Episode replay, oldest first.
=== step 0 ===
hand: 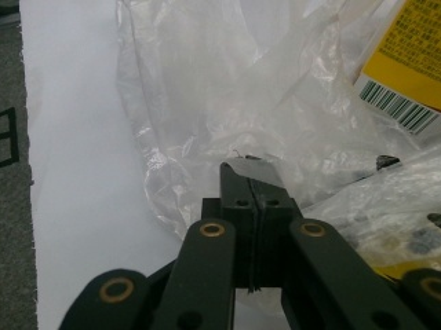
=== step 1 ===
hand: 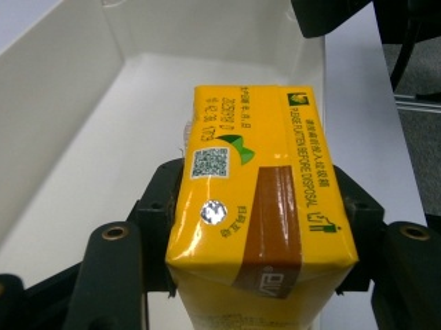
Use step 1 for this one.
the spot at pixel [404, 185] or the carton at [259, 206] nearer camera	the carton at [259, 206]
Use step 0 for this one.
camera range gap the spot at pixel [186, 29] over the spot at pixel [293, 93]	2 centimeters
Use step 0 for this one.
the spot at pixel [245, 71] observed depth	15 centimeters
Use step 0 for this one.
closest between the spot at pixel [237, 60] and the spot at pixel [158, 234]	the spot at pixel [158, 234]
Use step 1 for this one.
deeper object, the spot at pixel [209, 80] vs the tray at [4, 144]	the spot at pixel [209, 80]
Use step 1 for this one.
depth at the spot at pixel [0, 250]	18 centimeters
